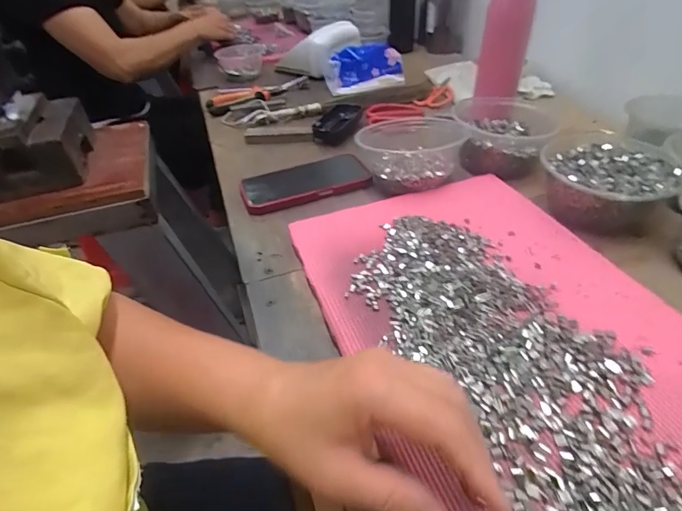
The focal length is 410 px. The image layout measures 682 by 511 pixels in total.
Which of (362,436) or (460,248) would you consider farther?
(460,248)

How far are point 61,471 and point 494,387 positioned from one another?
25.8cm

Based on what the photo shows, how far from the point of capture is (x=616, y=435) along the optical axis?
0.851 feet

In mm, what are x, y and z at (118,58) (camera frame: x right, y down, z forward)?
(-476, -420, 868)

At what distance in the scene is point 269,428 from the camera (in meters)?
0.209

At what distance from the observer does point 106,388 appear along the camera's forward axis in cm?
22.6

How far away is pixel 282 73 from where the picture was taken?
0.931m

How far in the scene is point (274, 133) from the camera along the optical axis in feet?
2.195

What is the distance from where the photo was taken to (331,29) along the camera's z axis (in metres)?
0.875

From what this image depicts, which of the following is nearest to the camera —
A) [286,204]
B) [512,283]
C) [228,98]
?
[512,283]

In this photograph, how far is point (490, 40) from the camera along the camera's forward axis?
0.583m

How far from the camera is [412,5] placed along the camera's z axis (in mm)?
997

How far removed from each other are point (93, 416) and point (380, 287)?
0.236 metres

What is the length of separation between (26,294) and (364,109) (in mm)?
595

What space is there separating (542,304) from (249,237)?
31.2 cm

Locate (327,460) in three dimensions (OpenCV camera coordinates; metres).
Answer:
(-0.006, 0.097, 0.192)

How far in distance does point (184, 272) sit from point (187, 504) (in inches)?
17.27

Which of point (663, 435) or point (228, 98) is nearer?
point (663, 435)

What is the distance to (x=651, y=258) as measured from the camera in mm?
399

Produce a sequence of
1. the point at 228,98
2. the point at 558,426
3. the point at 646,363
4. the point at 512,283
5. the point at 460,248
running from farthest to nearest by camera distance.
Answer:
1. the point at 228,98
2. the point at 460,248
3. the point at 512,283
4. the point at 646,363
5. the point at 558,426

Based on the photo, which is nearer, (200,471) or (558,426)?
(558,426)

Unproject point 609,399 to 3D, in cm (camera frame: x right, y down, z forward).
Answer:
(18.4, 9.9, 27.8)

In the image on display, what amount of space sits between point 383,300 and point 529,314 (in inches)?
4.79
